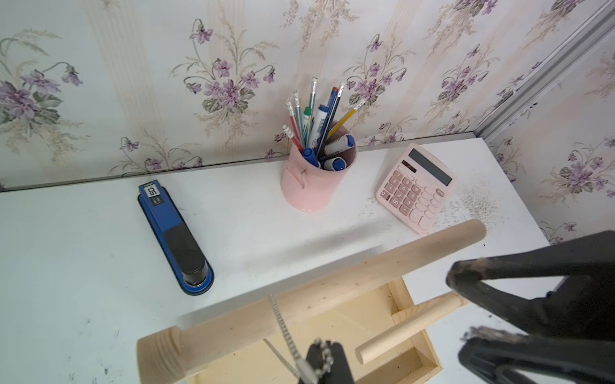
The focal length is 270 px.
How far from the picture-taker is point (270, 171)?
1.570ft

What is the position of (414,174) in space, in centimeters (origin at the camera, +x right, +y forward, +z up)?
(21.2, 52.9, 3.2)

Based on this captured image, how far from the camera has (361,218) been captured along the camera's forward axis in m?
0.48

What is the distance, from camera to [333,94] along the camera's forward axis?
39.0 cm

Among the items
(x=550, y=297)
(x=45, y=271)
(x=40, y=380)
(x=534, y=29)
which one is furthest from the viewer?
(x=534, y=29)

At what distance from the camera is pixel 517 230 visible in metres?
0.57

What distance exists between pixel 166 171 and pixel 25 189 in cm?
16.4

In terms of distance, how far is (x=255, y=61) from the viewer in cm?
35.9

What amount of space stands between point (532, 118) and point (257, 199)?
67.0 cm

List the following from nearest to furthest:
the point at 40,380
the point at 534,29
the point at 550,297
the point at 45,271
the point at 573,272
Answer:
the point at 573,272
the point at 550,297
the point at 40,380
the point at 45,271
the point at 534,29

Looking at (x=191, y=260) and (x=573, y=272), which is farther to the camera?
(x=191, y=260)

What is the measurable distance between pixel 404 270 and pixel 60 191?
17.33 inches

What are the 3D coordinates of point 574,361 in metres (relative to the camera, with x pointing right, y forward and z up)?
(0.091, 0.085, -0.054)

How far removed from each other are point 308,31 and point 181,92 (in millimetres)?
175

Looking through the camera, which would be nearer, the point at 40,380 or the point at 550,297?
the point at 550,297

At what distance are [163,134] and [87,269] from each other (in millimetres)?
183

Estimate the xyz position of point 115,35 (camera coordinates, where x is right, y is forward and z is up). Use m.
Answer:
(-0.187, 0.288, 0.143)

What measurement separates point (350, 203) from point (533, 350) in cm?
40.0

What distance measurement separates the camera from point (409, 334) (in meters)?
0.26

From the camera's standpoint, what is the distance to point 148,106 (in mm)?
361

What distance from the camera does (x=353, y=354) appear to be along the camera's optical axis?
0.37 meters

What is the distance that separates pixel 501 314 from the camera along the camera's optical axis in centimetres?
13.5

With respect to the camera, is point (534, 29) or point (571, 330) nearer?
point (571, 330)
